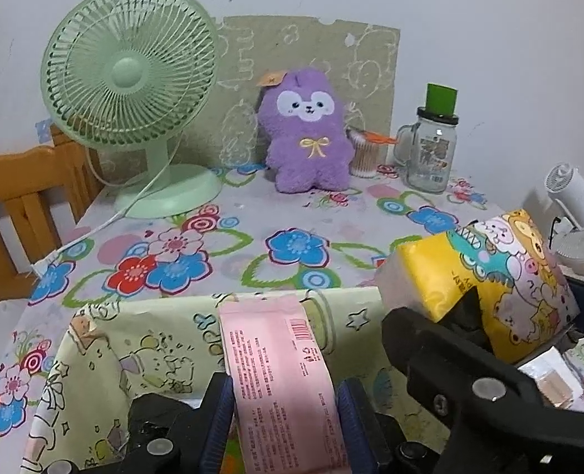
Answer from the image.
Along the viewing axis, the point at (495, 133) lies beyond the point at (495, 38) by 4.8 inches.
Along the viewing axis, the point at (99, 197) lies beyond the point at (384, 380) by 13.0 inches.
The distance between the lens and the point at (327, 197) is 20.3 inches.
The estimated distance from the point at (285, 123) to the point at (495, 38) is 20.2 inches.
The point at (285, 123) sits 19.9 inches from the camera.
